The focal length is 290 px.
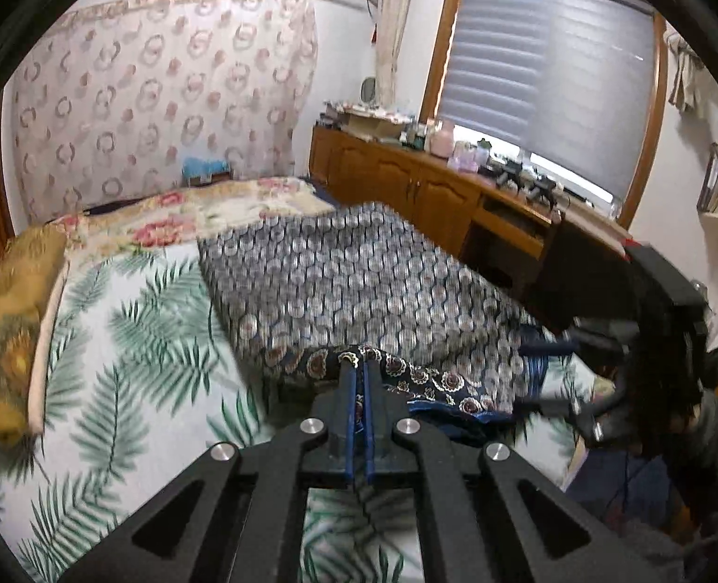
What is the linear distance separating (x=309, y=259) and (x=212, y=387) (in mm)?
178

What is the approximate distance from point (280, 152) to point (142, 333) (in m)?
2.07

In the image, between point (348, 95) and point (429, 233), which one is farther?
point (348, 95)

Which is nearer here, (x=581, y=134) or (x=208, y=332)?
(x=208, y=332)

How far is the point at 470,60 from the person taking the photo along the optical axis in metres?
1.32

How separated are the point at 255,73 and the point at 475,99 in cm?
147.5

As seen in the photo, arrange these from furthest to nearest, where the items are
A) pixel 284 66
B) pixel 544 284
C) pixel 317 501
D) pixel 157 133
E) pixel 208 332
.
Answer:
pixel 284 66, pixel 157 133, pixel 544 284, pixel 208 332, pixel 317 501

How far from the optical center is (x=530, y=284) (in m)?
0.85

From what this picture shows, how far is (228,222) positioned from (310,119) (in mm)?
1462

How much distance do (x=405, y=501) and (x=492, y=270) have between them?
158.6 centimetres

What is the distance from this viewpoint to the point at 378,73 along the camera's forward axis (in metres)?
1.71

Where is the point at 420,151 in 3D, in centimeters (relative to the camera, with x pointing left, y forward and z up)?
(-38.9, 163.9, 88.9)

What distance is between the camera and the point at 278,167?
78.84 inches

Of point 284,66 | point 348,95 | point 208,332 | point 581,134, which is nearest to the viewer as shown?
point 208,332

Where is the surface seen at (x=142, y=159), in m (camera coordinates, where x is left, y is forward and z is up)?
(1.417, 1.333, 0.866)

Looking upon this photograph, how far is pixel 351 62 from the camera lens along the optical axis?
1787 mm

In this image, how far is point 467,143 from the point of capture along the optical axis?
1.40 meters

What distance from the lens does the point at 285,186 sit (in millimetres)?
1365

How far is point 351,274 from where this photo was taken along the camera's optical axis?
328 millimetres

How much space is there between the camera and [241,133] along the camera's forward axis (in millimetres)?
1683

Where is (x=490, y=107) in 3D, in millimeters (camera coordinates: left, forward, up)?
(-806, 1374, 1142)

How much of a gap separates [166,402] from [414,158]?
1.55 m

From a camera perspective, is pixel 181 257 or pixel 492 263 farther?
pixel 492 263
